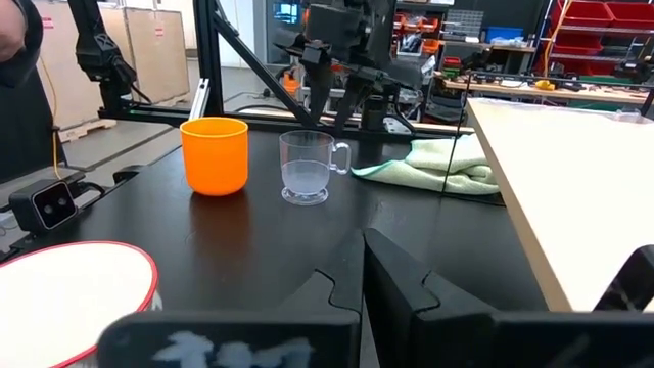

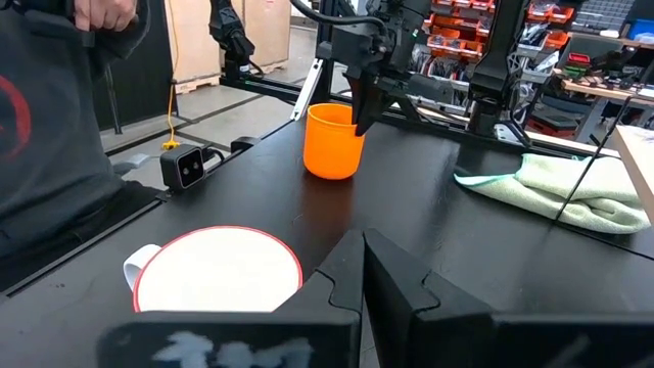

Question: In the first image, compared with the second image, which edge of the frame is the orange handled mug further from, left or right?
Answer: right

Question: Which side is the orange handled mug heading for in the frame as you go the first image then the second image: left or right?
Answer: right

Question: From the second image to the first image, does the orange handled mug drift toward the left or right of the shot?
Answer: left

